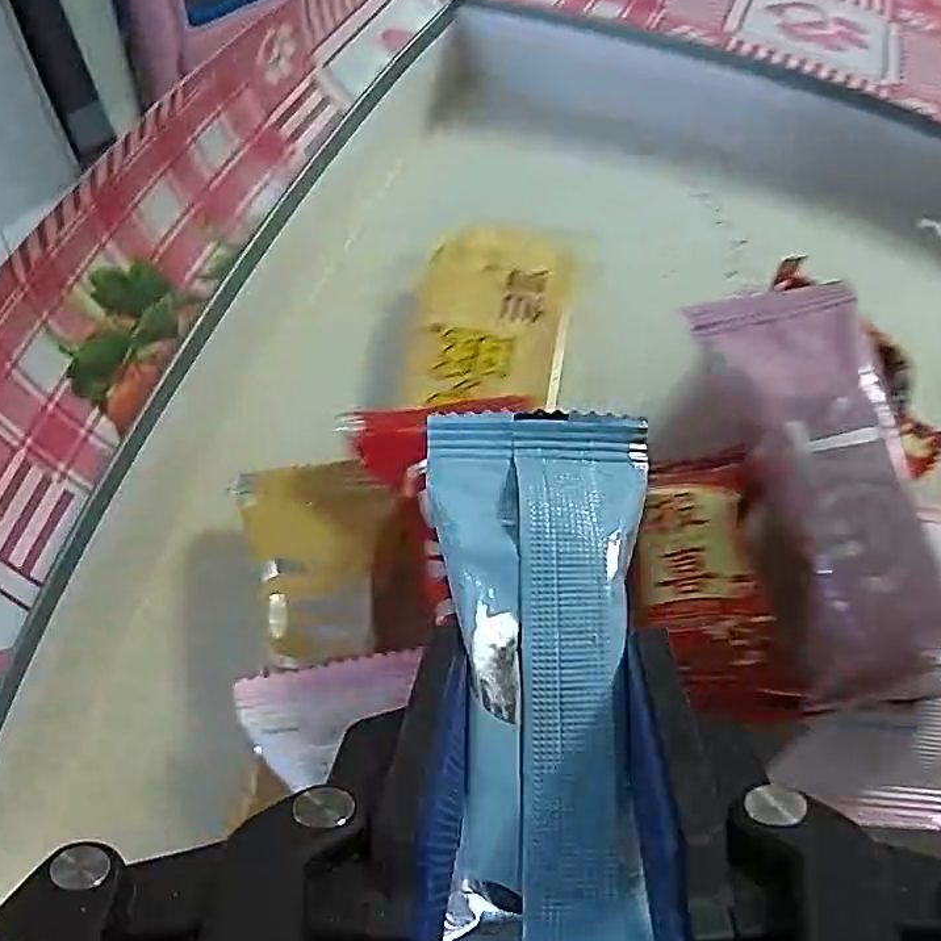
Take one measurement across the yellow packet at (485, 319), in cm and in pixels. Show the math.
True size ~ 3.5 cm
Endpoints: (414, 307), (560, 333)
Apparent size = sqrt((560 - 414)**2 + (333 - 307)**2) = 148 px
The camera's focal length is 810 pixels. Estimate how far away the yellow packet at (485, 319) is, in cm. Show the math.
Distance = focal length * true size / apparent size = 810 * 3.5 / 148 = 19.2 cm
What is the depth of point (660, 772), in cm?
8.7
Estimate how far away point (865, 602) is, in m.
0.136
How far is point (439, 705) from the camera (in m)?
0.098
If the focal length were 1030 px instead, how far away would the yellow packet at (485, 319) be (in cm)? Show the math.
Distance = focal length * true size / apparent size = 1030 * 3.5 / 148 = 24.4 cm
